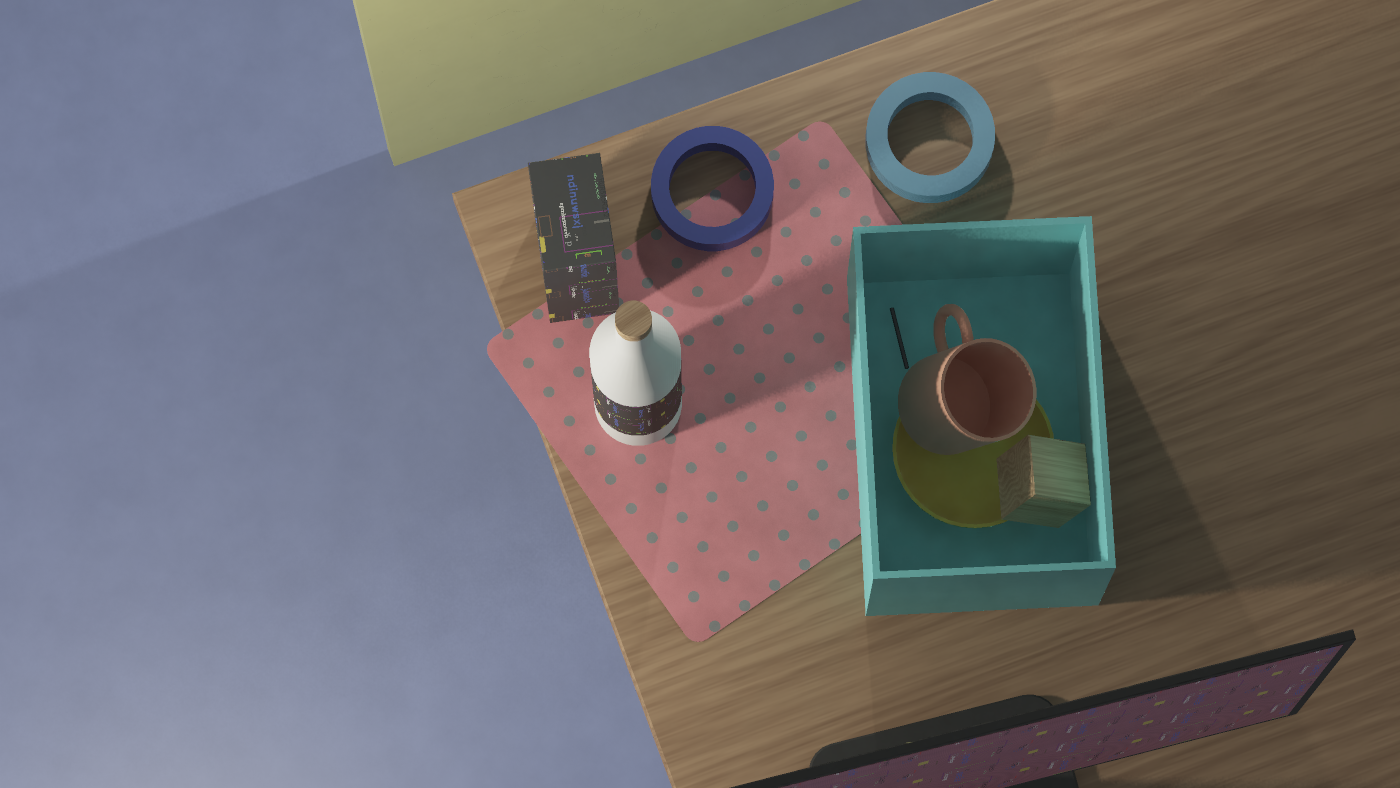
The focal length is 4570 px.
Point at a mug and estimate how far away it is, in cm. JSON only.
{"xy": [965, 391], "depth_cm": 391.4}
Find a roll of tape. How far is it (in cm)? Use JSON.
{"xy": [712, 143], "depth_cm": 399.6}
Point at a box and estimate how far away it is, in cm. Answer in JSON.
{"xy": [574, 237], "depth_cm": 381.5}
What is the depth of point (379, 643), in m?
4.772
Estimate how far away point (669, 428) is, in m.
3.944
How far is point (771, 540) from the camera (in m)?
3.938
